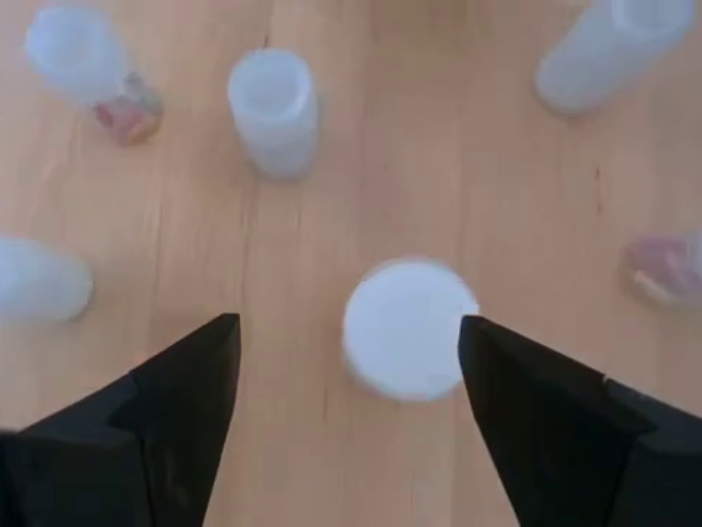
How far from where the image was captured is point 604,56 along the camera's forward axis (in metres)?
0.196

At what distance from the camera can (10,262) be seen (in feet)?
0.501

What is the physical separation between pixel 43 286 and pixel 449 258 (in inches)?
6.75

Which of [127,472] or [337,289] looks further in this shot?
[337,289]

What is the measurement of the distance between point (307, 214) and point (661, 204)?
169 millimetres

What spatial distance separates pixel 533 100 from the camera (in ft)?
0.793

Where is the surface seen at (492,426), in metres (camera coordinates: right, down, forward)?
(0.027, 0.032, 0.096)

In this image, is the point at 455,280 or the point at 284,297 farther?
the point at 284,297

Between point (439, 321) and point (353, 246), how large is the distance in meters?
0.079

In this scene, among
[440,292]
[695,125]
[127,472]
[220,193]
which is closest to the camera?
[127,472]

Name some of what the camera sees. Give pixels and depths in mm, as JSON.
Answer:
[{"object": "round white cap", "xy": [411, 330], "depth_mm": 154}]

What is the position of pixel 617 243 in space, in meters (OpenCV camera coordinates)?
(0.125, -0.009, 0.236)

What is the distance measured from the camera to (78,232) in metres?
0.214

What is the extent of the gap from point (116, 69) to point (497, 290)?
0.188 metres

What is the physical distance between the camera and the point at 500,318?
0.227 metres

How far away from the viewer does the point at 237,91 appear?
164 mm

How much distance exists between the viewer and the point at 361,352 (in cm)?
15.2

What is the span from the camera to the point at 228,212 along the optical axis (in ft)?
0.726
